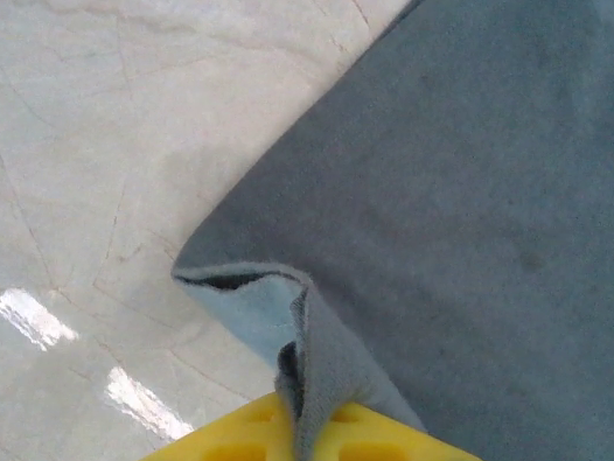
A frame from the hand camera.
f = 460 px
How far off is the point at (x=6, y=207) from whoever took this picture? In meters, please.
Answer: It's roughly 0.163 m from the lens.
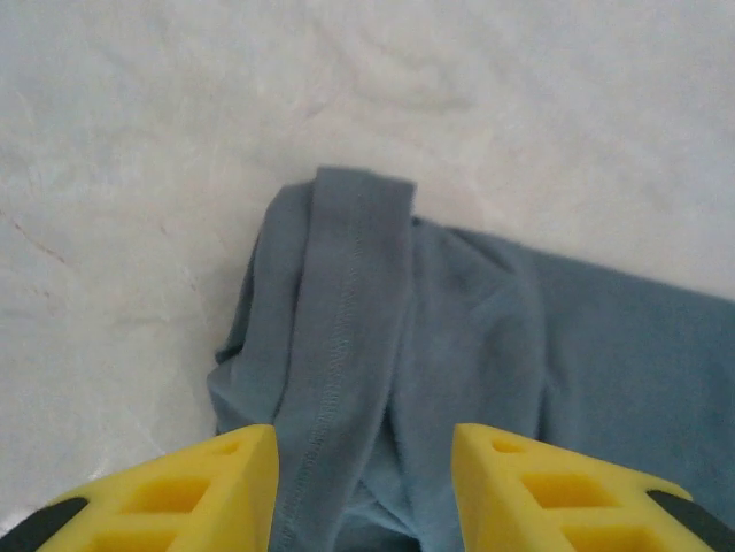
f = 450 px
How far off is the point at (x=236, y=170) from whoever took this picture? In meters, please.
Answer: It's roughly 0.203 m from the lens.
